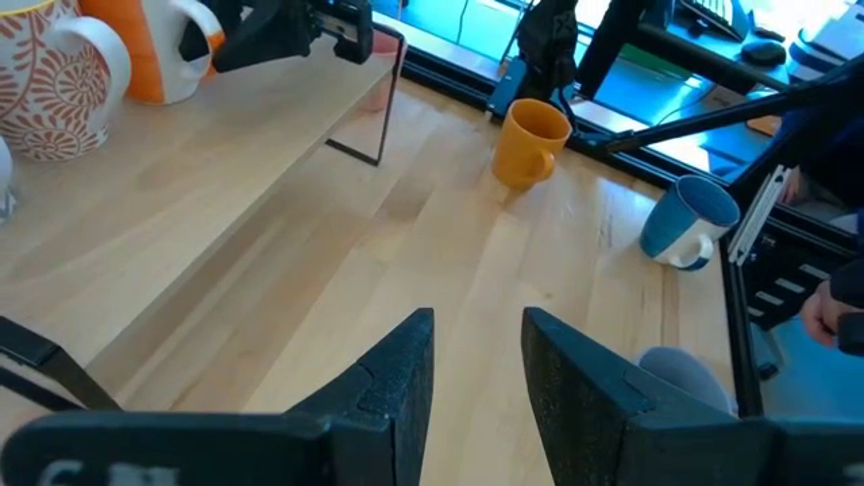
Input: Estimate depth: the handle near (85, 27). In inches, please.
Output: roughly 9.9 inches
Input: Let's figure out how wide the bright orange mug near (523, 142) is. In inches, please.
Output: roughly 3.3 inches
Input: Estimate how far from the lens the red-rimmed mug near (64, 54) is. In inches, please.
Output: roughly 10.1 inches
